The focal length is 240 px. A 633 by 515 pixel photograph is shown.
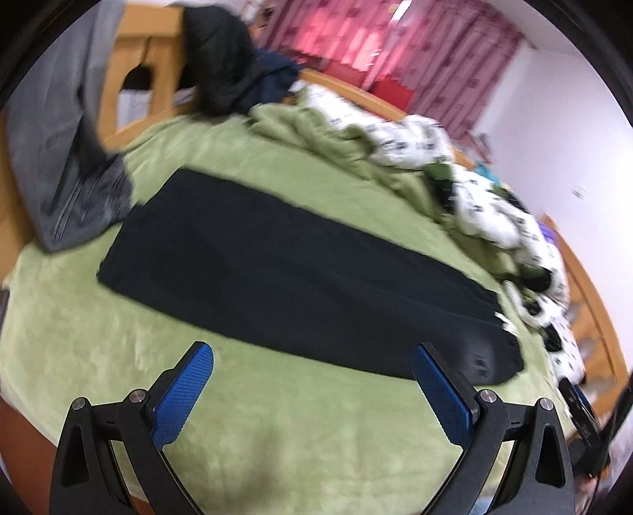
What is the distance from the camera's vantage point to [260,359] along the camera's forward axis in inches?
10.77

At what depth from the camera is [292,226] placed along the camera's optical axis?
0.442 metres

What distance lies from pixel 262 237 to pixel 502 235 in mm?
785

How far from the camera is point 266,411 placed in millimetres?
235

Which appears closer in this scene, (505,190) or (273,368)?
(273,368)

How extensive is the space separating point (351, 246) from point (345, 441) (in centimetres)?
35.2

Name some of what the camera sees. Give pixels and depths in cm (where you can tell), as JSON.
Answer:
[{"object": "black jacket", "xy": [222, 60]}, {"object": "green bed", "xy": [277, 428], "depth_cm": 22.7}]

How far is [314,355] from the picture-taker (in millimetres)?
299

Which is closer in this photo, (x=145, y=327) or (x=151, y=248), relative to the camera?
(x=145, y=327)

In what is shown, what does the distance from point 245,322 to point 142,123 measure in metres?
0.621

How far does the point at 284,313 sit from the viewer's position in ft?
1.024

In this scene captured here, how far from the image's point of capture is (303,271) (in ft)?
1.171

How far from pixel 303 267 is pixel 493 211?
743 millimetres

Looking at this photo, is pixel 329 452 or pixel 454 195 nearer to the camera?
pixel 329 452

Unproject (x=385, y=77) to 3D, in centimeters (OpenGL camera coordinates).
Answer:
(64.5, 174.7, -154.8)

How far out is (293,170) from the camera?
0.617 metres

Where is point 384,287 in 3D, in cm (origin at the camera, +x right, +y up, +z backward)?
(13.6, -2.3, -44.8)

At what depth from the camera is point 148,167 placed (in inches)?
16.05
